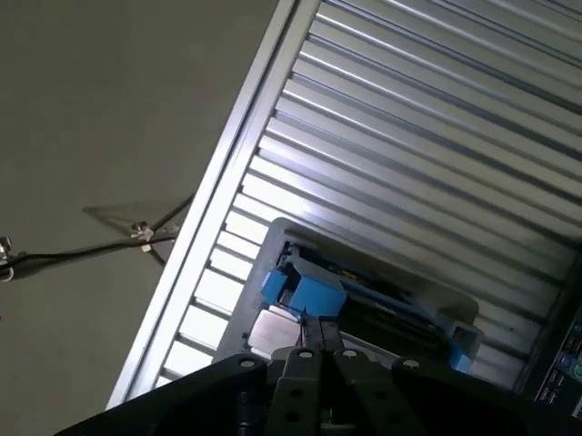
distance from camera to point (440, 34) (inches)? Around 13.4 in.
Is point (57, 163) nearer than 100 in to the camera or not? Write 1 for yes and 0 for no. 1
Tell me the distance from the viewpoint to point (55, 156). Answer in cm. Around 111.1 cm.
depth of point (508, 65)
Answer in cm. Around 34.0 cm.
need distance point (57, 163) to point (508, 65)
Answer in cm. Around 122.4 cm.
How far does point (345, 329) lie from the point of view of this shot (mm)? Around 194 mm.
